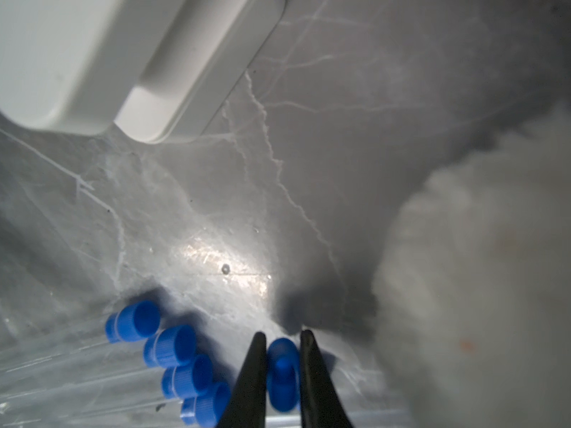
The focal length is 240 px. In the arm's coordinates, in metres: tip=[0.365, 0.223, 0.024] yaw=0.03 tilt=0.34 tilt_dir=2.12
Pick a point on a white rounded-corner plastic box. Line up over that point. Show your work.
White rounded-corner plastic box: at (73, 66)
Spot straight below the gripper: (277, 345)
Gap right in the picture ≈ -0.029 m
Gap up in the picture ≈ 0.081 m
Picture right, in the arm's axes = (cos(yaw), sin(yaw)) = (cos(0.03), sin(0.03)) = (1.000, 0.030)
Picture up, in the arm's axes = (-sin(yaw), cos(yaw)) = (-0.030, 1.000)
Move = gap right × picture right + gap up × picture up = -0.029 × (1.000, 0.030) + 0.081 × (-0.030, 1.000) = (-0.031, 0.080) m
New position = tip + move = (0.365, 0.223) + (-0.031, 0.080) = (0.334, 0.303) m
Distance to move = √((-0.031)² + 0.080²) = 0.086 m
Lined up to begin with (within 0.02 m)? 0.086 ≥ 0.02, so no
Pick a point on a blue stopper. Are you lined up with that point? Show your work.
Blue stopper: at (171, 346)
Spot straight below the gripper: (277, 345)
Gap right in the picture ≈ -0.046 m
Gap up in the picture ≈ -0.007 m
Picture right, in the arm's axes = (cos(yaw), sin(yaw)) = (cos(0.03), sin(0.03)) = (1.000, 0.030)
Picture up, in the arm's axes = (-sin(yaw), cos(yaw)) = (-0.030, 1.000)
Move = gap right × picture right + gap up × picture up = -0.046 × (1.000, 0.030) + (-0.007) × (-0.030, 1.000) = (-0.046, -0.008) m
New position = tip + move = (0.365, 0.223) + (-0.046, -0.008) = (0.319, 0.215) m
Distance to move = √((-0.046)² + (-0.008)²) = 0.047 m
Lined up (within 0.02 m)? 0.047 ≥ 0.02, so no
